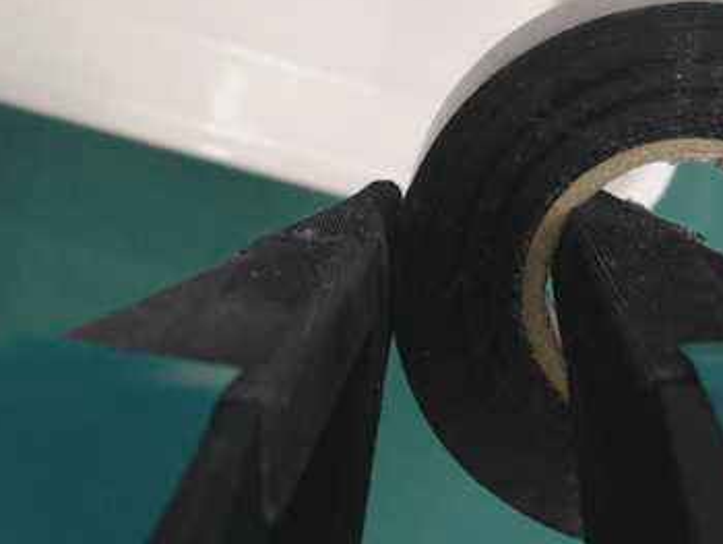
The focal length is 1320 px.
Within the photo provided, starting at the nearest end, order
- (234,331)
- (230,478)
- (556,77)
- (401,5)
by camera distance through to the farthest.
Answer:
(230,478) < (234,331) < (556,77) < (401,5)

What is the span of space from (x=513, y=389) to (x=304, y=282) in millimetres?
34

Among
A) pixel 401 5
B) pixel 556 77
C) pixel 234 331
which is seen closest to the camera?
pixel 234 331

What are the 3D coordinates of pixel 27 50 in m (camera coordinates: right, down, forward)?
(-0.094, -0.062, 0.374)

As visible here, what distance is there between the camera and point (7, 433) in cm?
9.0

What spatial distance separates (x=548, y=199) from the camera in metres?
0.14

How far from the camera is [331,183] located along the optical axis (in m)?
0.34

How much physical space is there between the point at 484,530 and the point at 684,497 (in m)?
0.33

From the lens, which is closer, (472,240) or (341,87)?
(472,240)

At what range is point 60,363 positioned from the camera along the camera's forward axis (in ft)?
0.31

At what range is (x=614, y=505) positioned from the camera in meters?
0.11

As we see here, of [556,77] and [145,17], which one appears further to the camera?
[145,17]

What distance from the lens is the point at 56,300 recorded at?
0.40 m

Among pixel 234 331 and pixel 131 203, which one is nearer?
pixel 234 331

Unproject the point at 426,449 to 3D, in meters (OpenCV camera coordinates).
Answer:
(0.020, 0.053, 0.397)

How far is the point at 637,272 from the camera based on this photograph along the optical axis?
12.3 cm

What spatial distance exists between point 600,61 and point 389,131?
241mm

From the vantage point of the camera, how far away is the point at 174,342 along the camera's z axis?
0.11m

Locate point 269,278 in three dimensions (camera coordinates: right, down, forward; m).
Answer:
(-0.009, 0.001, 0.125)

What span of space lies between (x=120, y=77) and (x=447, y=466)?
149mm

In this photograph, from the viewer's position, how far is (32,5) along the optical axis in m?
0.38

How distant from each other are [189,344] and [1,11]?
29.9 centimetres

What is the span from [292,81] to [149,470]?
0.993ft
